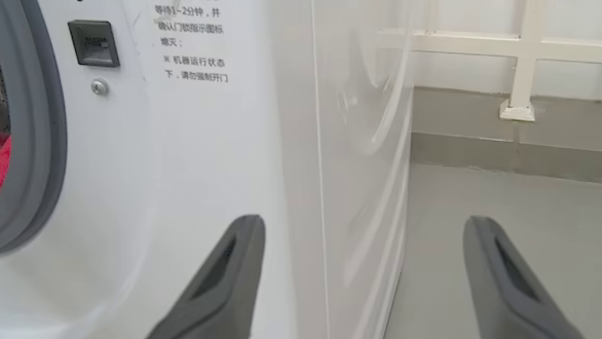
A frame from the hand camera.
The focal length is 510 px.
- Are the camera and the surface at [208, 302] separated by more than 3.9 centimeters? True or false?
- true
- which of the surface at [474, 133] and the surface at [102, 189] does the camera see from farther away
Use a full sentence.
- Of the surface at [474, 133] and the surface at [102, 189], the one with the larger depth is the surface at [474, 133].
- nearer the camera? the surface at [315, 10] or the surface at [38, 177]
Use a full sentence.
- The surface at [315, 10] and the surface at [38, 177] differ in depth, and the closer of them is the surface at [315, 10].
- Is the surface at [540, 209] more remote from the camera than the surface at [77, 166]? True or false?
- true
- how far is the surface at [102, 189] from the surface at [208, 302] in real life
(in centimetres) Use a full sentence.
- Taking depth into account, the surface at [208, 302] and the surface at [102, 189] are 23.7 centimeters apart.
